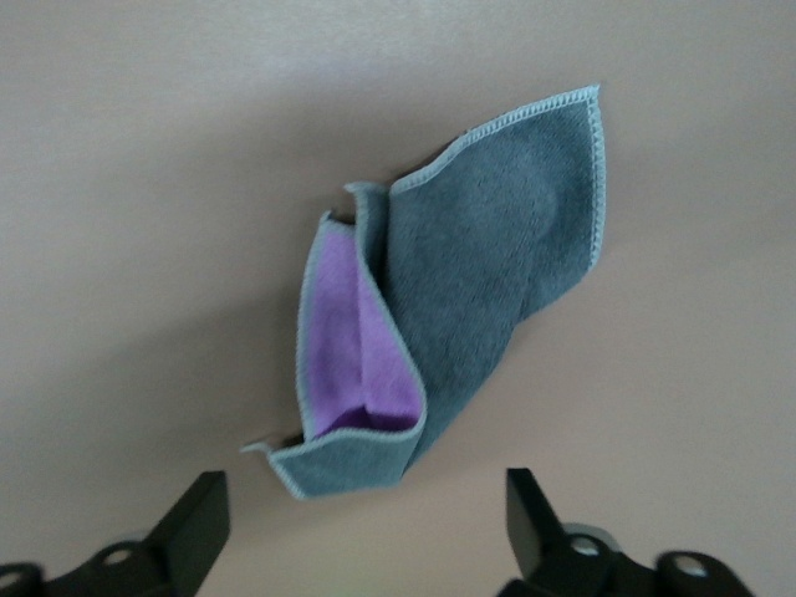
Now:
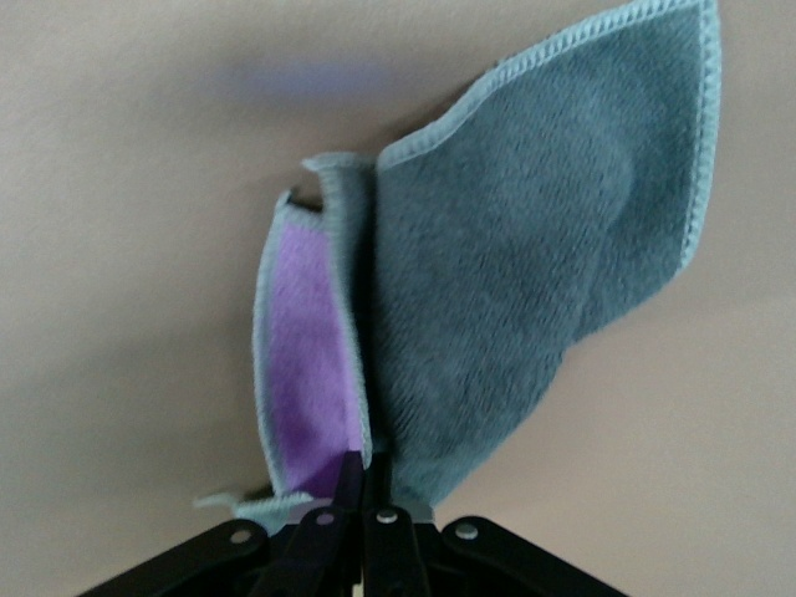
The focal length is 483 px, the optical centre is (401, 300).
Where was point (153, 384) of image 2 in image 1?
[220, 350]
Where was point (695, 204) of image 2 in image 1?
[597, 222]
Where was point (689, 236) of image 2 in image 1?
[595, 243]
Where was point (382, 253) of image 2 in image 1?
[392, 250]
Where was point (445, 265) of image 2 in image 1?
[433, 259]
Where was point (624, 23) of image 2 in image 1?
[543, 110]
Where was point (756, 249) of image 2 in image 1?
[646, 255]
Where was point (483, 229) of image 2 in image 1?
[458, 235]
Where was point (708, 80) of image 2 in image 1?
[596, 144]
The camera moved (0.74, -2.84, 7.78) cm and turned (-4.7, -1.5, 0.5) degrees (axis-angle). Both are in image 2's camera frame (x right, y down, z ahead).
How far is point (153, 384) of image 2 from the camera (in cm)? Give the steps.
In image 1: (220, 350)
Lens distortion: small
Corrected for the turn = (220, 350) rotated by (4.7, 1.5, -0.5) degrees = (235, 311)
Disparity in x = 235 - 153 = 82 px
Pixels from centre = 235 - 401 = -166 px
Depth = (focal length * move right - pixels from centre * move ahead) / disparity = (483 * 0.74 - (-166) * 7.78) / 82 = (357.42 - (-1291.48)) / 82 = 1648.9 / 82 = 20.1 cm
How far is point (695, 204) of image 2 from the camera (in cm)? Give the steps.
In image 1: (597, 222)
Lens distortion: small
Corrected for the turn = (597, 222) rotated by (4.7, 1.5, -0.5) degrees = (615, 178)
Disparity in x = 615 - 695 = -80 px
Pixels from centre = 615 - 401 = 214 px
Depth = (focal length * move right - pixels from centre * move ahead) / disparity = (483 * 0.74 - 214 * 7.78) / (-80) = (357.42 - 1664.92) / (-80) = -1307.5 / (-80) = 16.3 cm
